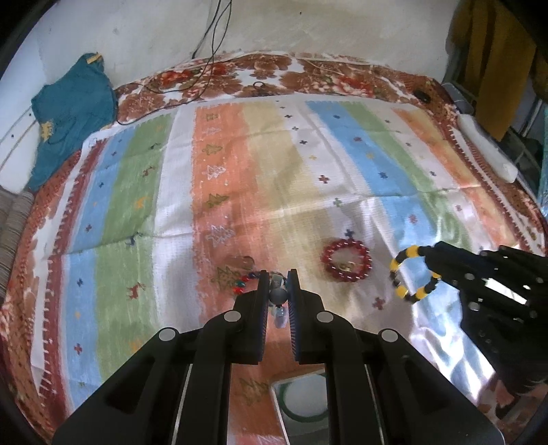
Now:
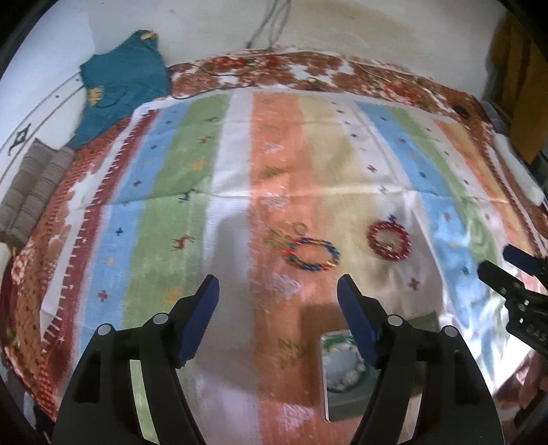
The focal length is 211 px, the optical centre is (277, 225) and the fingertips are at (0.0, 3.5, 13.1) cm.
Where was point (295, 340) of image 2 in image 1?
[257, 379]
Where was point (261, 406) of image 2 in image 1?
[236, 439]
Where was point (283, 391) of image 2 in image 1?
[254, 425]
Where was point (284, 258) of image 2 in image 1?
[233, 297]
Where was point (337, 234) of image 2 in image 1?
[288, 263]
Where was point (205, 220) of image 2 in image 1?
[152, 265]
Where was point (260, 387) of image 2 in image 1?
[231, 424]
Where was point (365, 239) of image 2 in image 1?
[320, 263]
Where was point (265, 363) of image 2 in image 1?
[231, 403]
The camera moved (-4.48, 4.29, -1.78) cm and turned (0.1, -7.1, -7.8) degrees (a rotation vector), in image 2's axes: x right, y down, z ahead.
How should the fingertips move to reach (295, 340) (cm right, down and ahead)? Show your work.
Same point in image 1: (257, 379)
Lens distortion: too large to triangulate
Depth by eye ~ 21.9 cm
Right of the camera ~ 2.1 cm
Down from the camera ~ 13.3 cm
Offset = (right, down, depth) - fingertips = (2.1, 13.3, 21.9) - (0.0, 3.5, 13.1) = (2.1, 9.8, 8.8) cm
If I closed now, would that point be between the fingertips? no
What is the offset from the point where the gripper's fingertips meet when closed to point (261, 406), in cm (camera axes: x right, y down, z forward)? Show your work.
Same point in image 1: (236, 439)
Lens distortion: too large to triangulate
Depth by eye ~ 16.9 cm
Right of the camera ~ -1.8 cm
Down from the camera ~ 20.0 cm
Offset = (right, down, depth) - fingertips = (-1.8, 20.0, 16.9) - (0.0, 3.5, 13.1) = (-1.8, 16.5, 3.8) cm
If I closed now, would that point be between the fingertips? no
